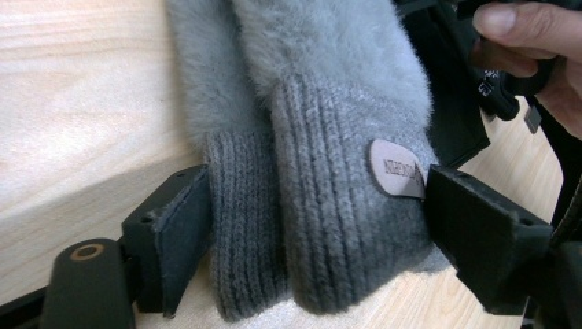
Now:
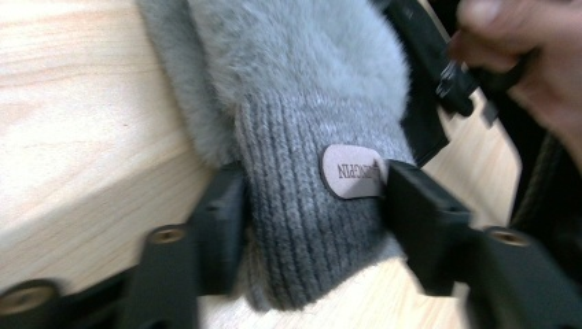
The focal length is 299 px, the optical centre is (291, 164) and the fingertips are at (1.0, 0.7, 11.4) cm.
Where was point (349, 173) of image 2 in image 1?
[394, 170]
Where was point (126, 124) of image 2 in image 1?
[163, 99]
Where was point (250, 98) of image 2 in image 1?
[299, 78]
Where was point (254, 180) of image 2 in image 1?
[296, 164]
